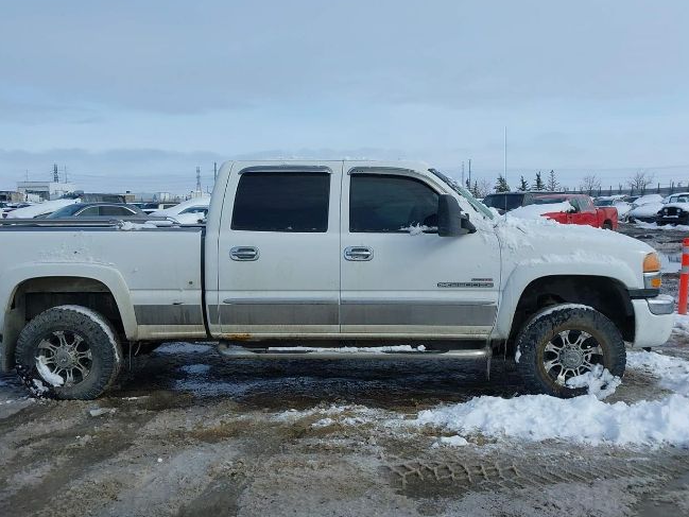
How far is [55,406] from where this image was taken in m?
5.38

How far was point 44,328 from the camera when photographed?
17.7 ft

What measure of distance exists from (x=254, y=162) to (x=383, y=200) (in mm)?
1149

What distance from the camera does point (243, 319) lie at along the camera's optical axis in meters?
5.42

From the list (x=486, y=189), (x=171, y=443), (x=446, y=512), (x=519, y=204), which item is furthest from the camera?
(x=486, y=189)

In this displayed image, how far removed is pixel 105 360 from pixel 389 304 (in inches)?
93.4

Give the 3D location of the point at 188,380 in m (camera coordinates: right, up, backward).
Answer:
(-1.48, -1.16, -6.25)

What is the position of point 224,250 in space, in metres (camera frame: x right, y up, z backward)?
(-0.97, 0.07, -5.36)

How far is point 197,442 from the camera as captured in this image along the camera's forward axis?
4638 mm

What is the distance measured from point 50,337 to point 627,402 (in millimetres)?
4769

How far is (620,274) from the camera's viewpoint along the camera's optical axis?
17.9ft

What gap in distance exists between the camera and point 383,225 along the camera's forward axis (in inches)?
216

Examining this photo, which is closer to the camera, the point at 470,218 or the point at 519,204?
the point at 470,218

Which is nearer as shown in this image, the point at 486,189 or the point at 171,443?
the point at 171,443

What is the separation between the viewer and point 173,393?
19.1 ft

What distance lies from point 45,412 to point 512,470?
359 centimetres

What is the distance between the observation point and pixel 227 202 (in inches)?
217

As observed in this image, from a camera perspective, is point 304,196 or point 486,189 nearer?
point 304,196

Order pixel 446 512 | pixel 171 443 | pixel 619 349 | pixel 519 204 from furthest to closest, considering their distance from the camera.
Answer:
pixel 519 204 > pixel 619 349 > pixel 171 443 > pixel 446 512

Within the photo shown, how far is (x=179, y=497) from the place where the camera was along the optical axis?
149 inches

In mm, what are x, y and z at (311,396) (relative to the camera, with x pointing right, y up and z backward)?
(-284, -1183, -5712)

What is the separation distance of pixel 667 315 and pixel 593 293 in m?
0.58

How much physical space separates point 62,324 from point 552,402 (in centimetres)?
396
